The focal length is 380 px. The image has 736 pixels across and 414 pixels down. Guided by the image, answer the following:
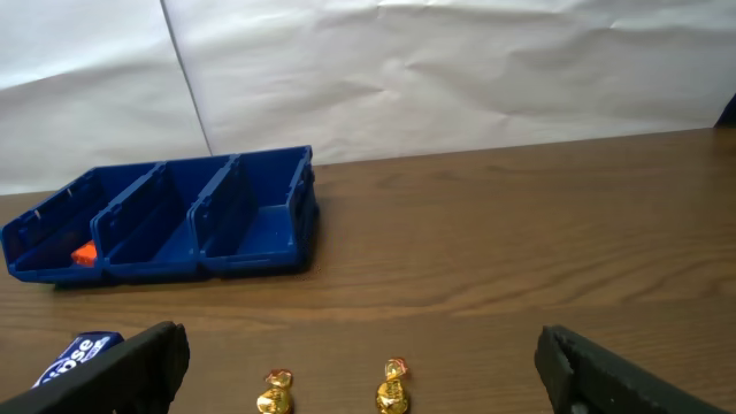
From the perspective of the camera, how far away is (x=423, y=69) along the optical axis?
21.38 inches

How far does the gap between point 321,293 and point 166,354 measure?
0.278 metres

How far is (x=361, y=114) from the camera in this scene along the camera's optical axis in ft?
1.903

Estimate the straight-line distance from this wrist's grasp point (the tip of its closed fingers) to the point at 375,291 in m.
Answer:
0.261

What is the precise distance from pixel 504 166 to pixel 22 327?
1.958ft

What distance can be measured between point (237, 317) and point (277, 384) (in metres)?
0.097

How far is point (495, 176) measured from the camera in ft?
1.724

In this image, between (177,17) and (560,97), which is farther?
(560,97)

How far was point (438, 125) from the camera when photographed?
0.587m

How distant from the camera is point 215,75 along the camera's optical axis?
1.819ft

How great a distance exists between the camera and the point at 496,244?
1.300 ft

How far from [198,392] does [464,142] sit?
0.491 m

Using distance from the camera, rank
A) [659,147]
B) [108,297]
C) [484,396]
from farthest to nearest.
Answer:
[659,147] > [108,297] > [484,396]

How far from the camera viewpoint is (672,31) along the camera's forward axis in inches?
19.98

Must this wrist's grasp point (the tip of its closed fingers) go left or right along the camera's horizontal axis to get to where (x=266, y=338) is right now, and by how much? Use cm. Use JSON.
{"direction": "left", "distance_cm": 8.5}

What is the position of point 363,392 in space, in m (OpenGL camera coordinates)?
(-0.001, -0.130, -0.268)

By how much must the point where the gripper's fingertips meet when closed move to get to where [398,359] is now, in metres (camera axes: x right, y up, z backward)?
(0.024, -0.079, -0.177)

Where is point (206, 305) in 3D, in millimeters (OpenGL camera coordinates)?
(-155, -92, -365)

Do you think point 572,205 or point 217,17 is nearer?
point 572,205

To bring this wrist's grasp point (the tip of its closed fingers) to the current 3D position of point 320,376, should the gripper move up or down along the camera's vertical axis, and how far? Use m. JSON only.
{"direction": "down", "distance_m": 0.095}

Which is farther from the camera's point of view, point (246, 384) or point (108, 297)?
point (108, 297)

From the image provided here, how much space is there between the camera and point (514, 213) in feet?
1.456

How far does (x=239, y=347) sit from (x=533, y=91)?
516 millimetres

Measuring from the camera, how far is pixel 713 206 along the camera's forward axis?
0.414 metres

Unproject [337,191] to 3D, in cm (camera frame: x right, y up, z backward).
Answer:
(-4.1, 2.8, -54.1)

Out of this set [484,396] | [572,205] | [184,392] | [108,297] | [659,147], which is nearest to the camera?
[484,396]

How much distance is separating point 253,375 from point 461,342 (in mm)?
164
